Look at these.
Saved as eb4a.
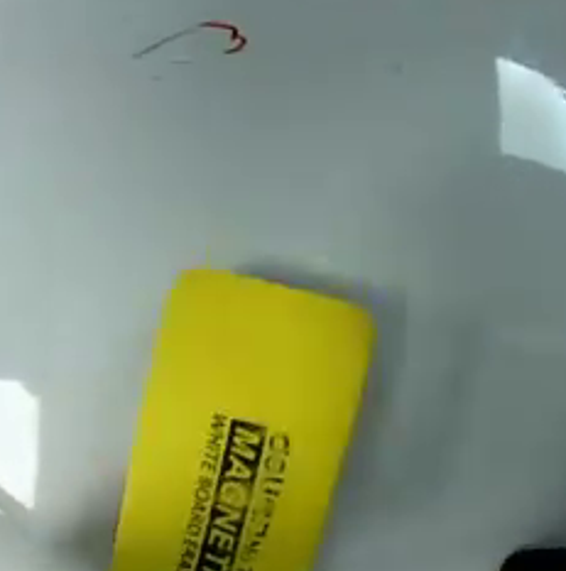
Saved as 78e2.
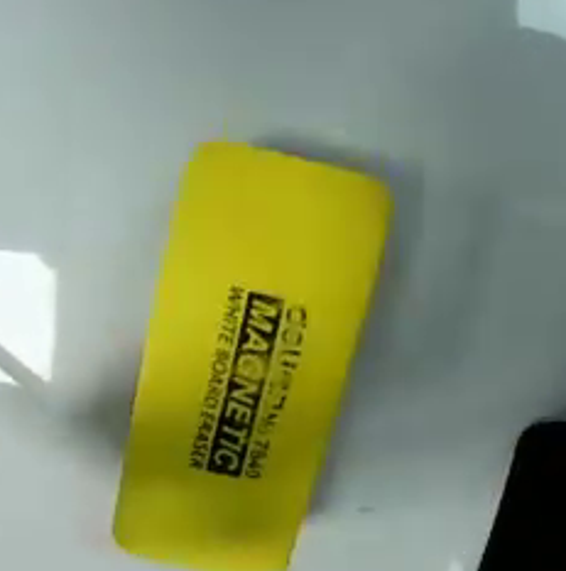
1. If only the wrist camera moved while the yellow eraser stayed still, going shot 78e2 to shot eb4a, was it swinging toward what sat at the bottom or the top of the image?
The top.
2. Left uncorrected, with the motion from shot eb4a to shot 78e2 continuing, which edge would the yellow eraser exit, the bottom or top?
Top.
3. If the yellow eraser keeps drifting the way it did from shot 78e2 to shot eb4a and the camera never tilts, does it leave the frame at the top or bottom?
Bottom.
